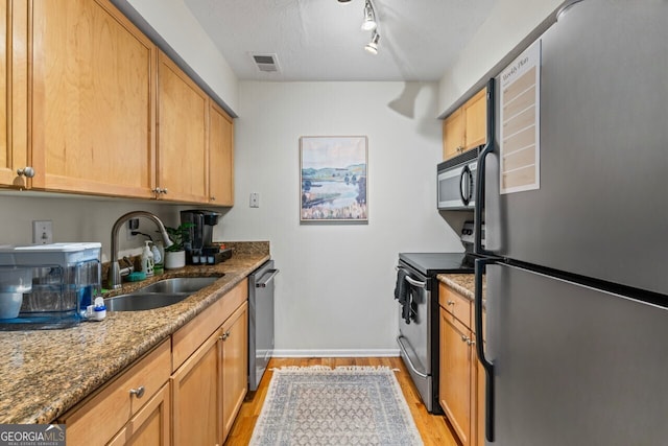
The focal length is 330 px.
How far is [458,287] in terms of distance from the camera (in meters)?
1.70

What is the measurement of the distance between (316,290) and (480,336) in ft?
6.63

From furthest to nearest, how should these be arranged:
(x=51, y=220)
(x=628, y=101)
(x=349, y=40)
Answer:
(x=349, y=40) > (x=51, y=220) > (x=628, y=101)

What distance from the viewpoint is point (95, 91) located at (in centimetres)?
120

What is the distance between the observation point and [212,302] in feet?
4.83

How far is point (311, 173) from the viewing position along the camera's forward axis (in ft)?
9.55

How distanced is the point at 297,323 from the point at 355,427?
3.72 ft

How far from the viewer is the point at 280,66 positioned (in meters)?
2.61

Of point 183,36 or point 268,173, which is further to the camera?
point 268,173

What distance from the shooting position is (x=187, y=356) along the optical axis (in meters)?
1.27

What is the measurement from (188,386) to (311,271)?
171 cm

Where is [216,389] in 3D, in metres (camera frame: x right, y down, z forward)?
(-0.56, 0.80, 1.61)

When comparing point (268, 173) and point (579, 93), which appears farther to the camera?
point (268, 173)

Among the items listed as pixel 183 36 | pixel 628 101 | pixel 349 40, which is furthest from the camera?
pixel 349 40

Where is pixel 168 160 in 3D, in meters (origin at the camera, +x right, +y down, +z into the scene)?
(-0.87, -0.33, 1.75)

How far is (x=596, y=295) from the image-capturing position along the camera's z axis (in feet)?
2.03

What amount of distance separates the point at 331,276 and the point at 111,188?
1955 mm

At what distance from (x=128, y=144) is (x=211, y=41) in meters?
1.18

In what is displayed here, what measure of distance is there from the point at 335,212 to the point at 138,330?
2.04 m

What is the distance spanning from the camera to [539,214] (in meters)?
0.79

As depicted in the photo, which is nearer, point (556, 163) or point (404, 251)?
point (556, 163)

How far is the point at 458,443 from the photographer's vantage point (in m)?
1.84

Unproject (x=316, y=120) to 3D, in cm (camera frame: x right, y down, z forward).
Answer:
(-15, -89, 292)
